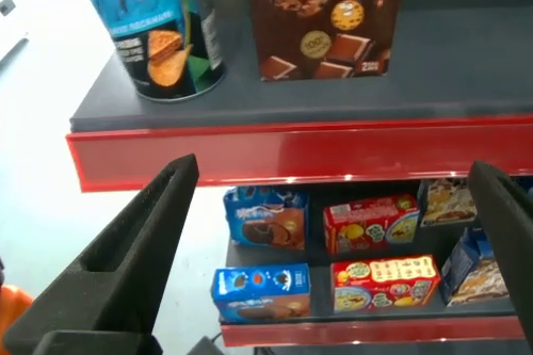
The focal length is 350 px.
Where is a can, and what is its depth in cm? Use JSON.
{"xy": [159, 25], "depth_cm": 20.7}
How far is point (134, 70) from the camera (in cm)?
23.1
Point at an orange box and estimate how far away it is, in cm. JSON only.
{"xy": [396, 281], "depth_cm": 49.8}
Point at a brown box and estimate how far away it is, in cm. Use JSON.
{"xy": [324, 32], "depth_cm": 22.0}
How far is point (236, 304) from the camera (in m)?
0.506
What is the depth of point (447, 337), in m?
0.559
